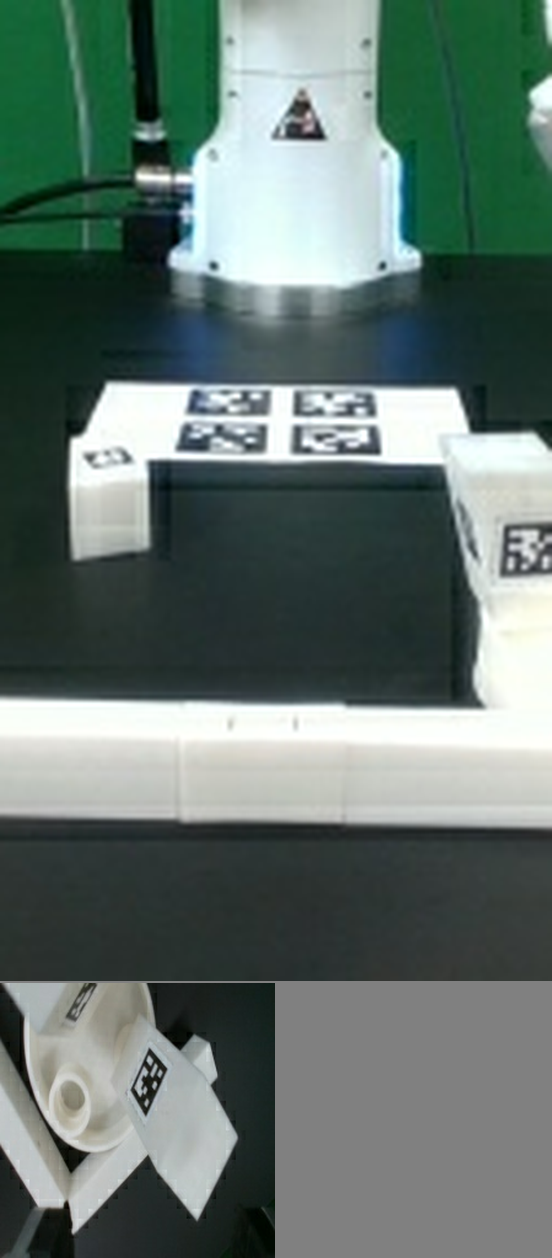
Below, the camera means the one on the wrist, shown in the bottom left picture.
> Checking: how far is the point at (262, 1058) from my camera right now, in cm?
Roughly 22.3 cm
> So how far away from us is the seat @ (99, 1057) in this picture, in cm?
Roughly 17.5 cm
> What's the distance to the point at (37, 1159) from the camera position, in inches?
Roughly 6.4 in
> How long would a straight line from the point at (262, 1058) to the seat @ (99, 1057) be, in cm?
Roughly 18.4 cm
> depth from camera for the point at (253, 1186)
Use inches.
Roughly 10.4 in
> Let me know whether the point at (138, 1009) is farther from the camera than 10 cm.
Yes
